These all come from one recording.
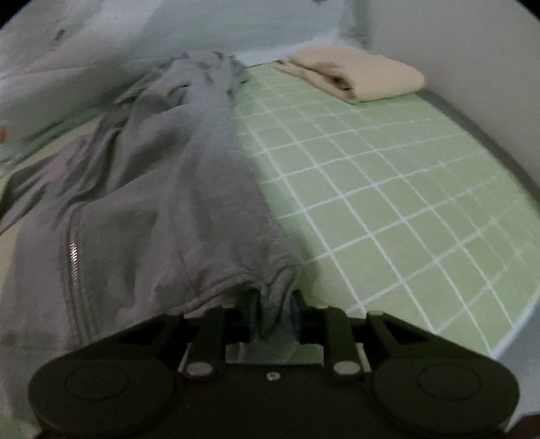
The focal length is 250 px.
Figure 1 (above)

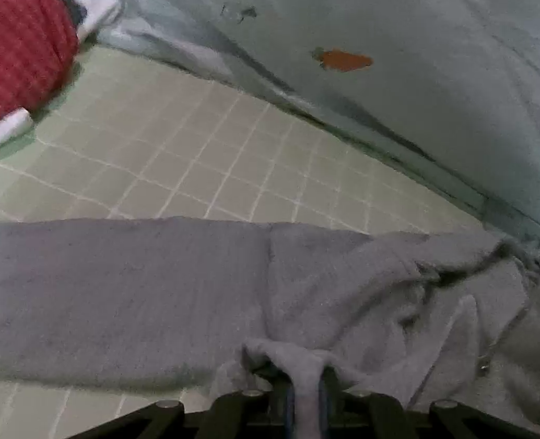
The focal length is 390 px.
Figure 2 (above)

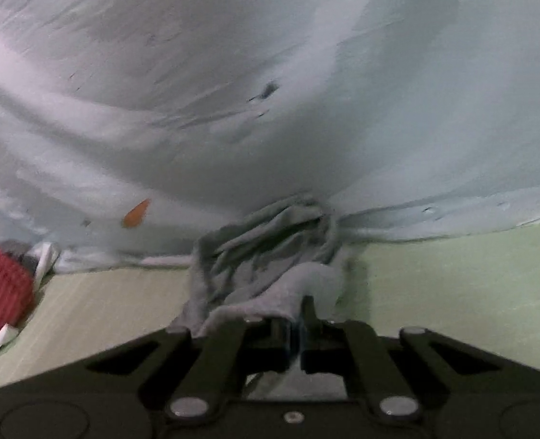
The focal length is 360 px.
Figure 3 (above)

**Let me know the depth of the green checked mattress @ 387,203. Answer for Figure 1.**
It's roughly 20.9 cm from the lens.

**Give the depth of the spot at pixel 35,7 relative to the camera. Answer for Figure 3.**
I'd say 40.8 cm.

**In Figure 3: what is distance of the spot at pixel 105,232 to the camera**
I'd estimate 59.0 cm.

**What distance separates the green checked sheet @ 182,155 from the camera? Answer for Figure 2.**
It's 38.8 cm away.

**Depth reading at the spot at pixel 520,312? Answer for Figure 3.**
Estimated at 28.4 cm.

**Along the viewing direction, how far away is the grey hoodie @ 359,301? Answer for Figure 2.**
Maybe 30.0 cm.

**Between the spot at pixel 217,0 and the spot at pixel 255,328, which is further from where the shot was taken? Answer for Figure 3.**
The spot at pixel 217,0 lies farther out.

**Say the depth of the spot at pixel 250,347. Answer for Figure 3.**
9.0 cm.

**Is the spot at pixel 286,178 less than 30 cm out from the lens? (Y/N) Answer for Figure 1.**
Y

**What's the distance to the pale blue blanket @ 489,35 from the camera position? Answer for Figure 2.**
Estimated at 32.3 cm.

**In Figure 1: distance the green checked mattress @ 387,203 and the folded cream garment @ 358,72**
23.3 cm or so.

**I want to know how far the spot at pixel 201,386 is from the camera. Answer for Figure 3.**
Estimated at 6.3 cm.

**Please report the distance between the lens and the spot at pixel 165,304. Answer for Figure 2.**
28.1 cm from the camera.

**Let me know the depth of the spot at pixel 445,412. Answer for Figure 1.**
Estimated at 3.3 cm.

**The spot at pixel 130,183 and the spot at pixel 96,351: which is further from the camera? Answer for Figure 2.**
The spot at pixel 130,183 is further.

